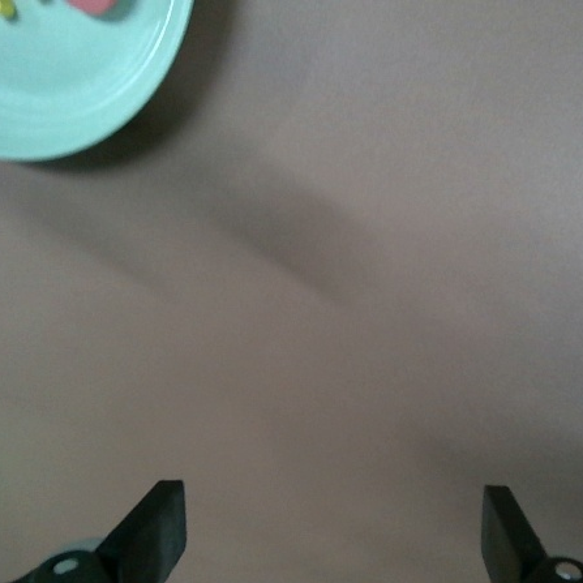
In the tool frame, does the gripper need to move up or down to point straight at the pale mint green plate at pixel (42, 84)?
Up
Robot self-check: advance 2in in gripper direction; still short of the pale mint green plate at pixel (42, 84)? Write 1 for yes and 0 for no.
1
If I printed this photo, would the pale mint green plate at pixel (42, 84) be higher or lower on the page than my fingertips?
Higher
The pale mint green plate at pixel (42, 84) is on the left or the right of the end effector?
Left
